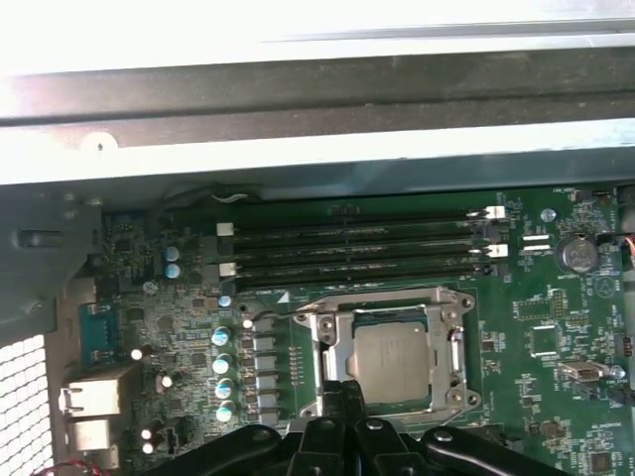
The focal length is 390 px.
What is the distance between the camera and point [397, 312]?
[1] 15.9 inches
[2] 29.7 inches
[3] 8.5 inches
Answer: 3
For point [32, 370] and point [241, 104], how much farther from the camera is the first?
[1] 3.8 inches
[2] 7.0 inches
[3] 2.1 inches
[4] 1.2 inches
Answer: 1
How far does point [397, 312] sit from point [376, 444]?
[1] 4.8 inches
[2] 2.3 inches
[3] 1.1 inches
[4] 0.5 inches
Answer: 1
Depth to point [307, 285], please.
[1] 0.9 inches
[2] 4.0 inches
[3] 1.9 inches
[4] 8.6 inches
Answer: 4
Relative to the camera, is point [376, 444] farther off than point [51, 90]?
[1] No
[2] Yes
Answer: 2
depth of point [486, 455]
[1] 5.6 inches
[2] 3.8 inches
[3] 2.6 inches
[4] 1.8 inches
Answer: 2
